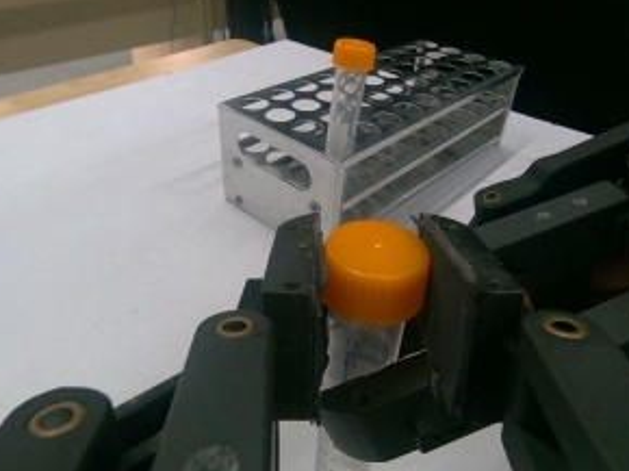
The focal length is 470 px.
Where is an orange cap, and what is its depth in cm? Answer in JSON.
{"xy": [376, 255], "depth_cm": 9.7}
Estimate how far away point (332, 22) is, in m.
1.35
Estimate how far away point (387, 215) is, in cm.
34.1
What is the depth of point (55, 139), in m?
0.40
